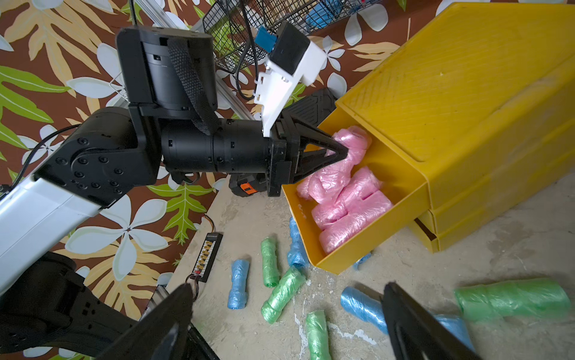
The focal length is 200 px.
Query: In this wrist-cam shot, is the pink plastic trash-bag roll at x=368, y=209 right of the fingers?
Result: yes
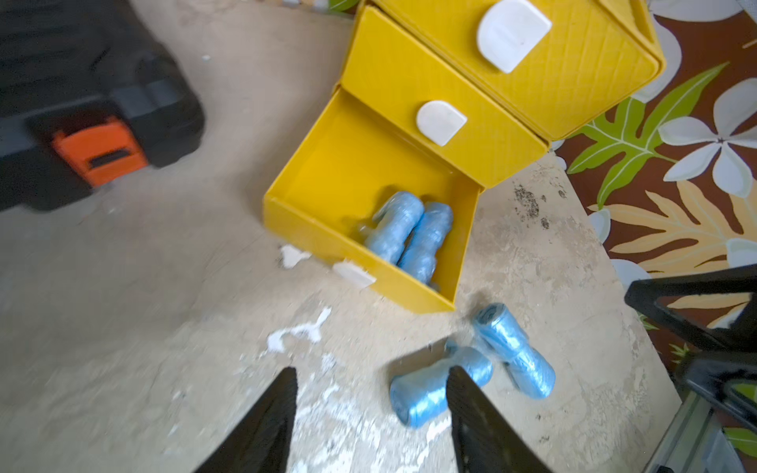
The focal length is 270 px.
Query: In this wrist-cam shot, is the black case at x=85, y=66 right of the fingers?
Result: no
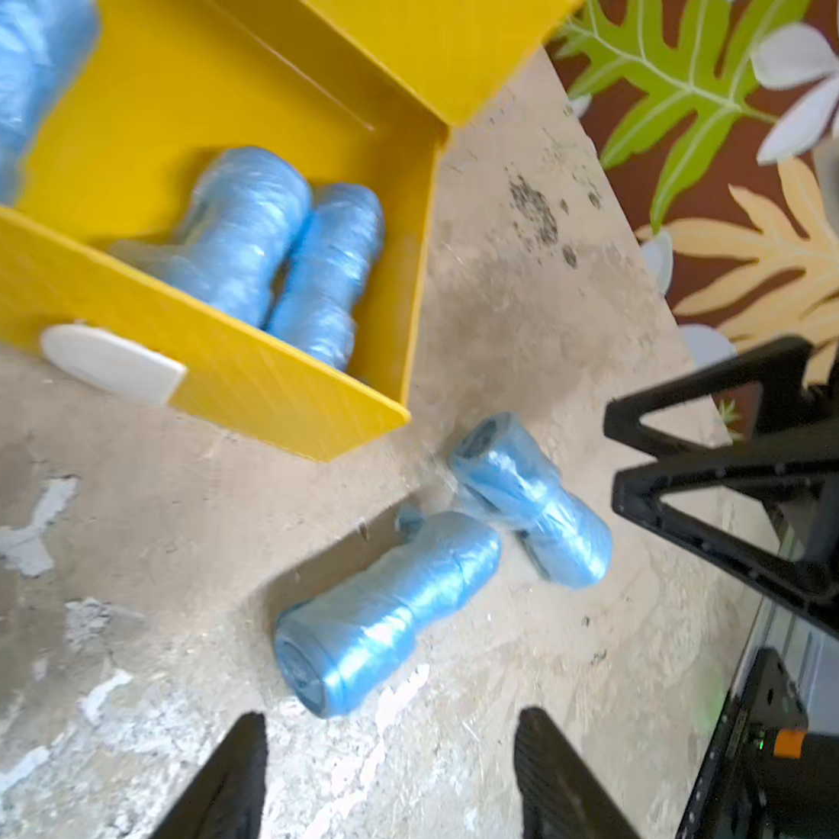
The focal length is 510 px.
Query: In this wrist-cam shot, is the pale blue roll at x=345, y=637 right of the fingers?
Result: no
